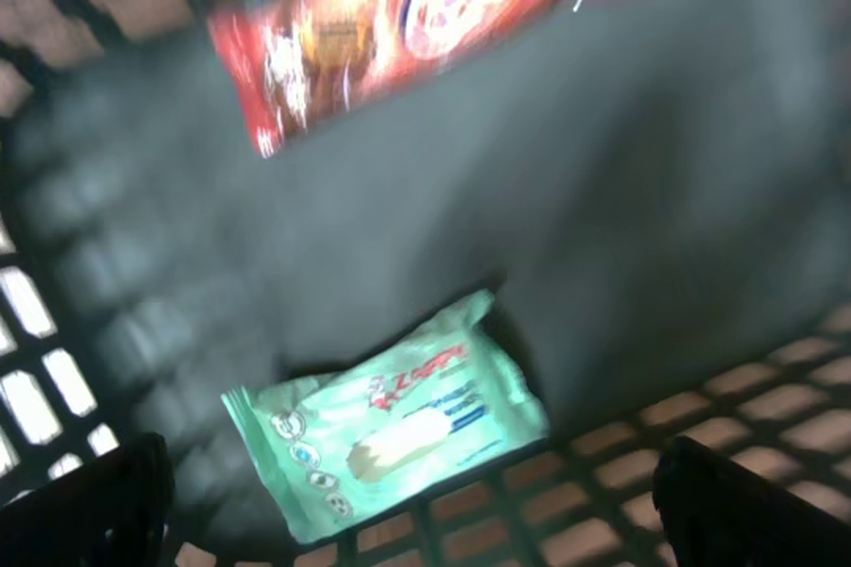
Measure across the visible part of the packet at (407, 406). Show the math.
Physical size ≈ 12.1 cm
Edge pixels: (259, 472), (511, 361)
Size in pixels = √((511 - 259)² + (472 - 361)²) = 275 px
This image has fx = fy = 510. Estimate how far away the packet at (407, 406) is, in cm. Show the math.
Distance = focal length × physical size / size in pixels = 510 × 12.1 / 275 = 22.4 cm
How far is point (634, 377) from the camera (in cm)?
25.0
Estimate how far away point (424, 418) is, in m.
0.224
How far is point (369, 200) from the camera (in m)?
0.228
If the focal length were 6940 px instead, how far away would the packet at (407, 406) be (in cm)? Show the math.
Distance = focal length × physical size / size in pixels = 6940 × 12.1 / 275 = 305.4 cm
